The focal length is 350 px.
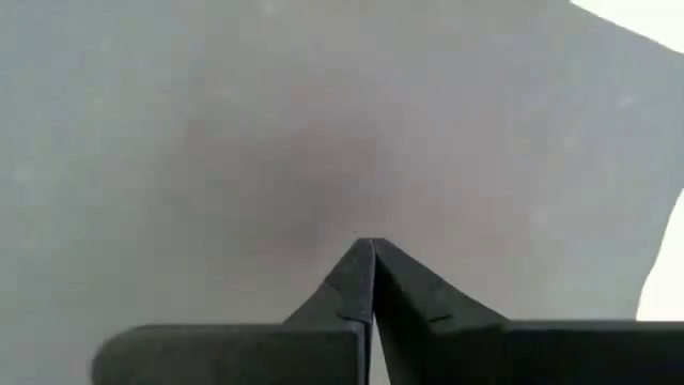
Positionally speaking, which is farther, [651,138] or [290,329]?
[651,138]

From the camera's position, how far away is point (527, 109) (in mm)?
132

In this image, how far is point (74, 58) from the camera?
0.310ft

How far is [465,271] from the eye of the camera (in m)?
0.14

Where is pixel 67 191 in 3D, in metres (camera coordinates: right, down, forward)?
(-0.081, -0.001, 0.100)

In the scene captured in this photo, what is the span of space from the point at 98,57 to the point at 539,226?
165 mm

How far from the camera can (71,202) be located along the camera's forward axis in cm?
10.0

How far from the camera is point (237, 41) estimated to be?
0.10 m

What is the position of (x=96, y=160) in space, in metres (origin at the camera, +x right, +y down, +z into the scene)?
(-0.073, -0.010, 0.100)

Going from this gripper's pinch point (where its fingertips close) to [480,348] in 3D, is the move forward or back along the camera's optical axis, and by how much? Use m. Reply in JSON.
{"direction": "back", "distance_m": 0.068}

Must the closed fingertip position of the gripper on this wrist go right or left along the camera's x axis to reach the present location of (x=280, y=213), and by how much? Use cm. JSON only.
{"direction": "left", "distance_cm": 3.2}

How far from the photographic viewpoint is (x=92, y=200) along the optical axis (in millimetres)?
102

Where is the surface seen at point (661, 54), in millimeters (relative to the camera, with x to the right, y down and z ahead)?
(131, -59, 142)

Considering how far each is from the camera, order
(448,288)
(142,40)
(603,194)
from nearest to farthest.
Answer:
(448,288), (142,40), (603,194)

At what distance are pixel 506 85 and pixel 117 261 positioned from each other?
146mm

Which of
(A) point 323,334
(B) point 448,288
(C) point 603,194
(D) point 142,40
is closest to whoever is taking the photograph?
(A) point 323,334

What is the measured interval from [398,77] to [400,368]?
8.9 cm

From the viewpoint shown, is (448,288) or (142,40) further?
(142,40)

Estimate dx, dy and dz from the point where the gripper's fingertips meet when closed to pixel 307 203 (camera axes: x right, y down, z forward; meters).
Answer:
(-0.023, -0.016, 0.008)

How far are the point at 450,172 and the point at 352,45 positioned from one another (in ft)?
0.19

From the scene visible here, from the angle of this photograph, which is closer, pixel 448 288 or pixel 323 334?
pixel 323 334

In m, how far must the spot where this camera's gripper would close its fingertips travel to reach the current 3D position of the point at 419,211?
0.03

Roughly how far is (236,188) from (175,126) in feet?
0.09

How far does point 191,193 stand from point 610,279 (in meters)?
0.18

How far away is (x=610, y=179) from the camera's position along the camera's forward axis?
0.15 meters

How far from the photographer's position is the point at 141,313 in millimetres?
111

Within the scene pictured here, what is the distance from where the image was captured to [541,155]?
137 millimetres
